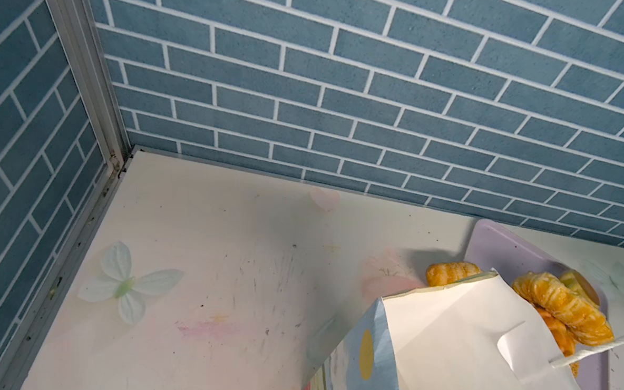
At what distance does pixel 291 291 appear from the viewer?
0.513 meters

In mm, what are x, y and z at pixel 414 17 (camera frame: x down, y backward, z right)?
(-198, -437, 126)

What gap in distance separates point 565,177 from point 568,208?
0.095 metres

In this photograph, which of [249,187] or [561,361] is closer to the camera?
[561,361]

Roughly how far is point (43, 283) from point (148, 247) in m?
0.130

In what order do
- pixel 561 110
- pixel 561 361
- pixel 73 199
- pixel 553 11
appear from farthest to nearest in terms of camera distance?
pixel 73 199, pixel 561 110, pixel 553 11, pixel 561 361

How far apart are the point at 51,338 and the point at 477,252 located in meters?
0.630

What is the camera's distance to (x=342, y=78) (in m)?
0.506

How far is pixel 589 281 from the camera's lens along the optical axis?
0.628m

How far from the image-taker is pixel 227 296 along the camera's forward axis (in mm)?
492

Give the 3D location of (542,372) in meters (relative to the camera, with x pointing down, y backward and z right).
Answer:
(0.120, -0.232, 0.166)

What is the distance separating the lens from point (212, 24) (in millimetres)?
472

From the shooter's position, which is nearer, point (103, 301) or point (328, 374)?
point (328, 374)

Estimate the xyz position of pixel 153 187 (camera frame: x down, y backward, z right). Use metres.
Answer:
(-0.007, -0.576, -0.241)

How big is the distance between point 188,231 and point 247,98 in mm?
203

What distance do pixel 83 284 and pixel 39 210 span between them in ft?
0.329

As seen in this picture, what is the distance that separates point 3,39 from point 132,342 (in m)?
0.325

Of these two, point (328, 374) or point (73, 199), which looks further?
point (73, 199)

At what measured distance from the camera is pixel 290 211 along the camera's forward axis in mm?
601

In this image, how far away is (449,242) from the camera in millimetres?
622

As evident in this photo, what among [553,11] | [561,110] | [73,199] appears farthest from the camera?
[73,199]

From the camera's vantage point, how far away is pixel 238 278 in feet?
1.682

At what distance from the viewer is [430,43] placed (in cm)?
45.6
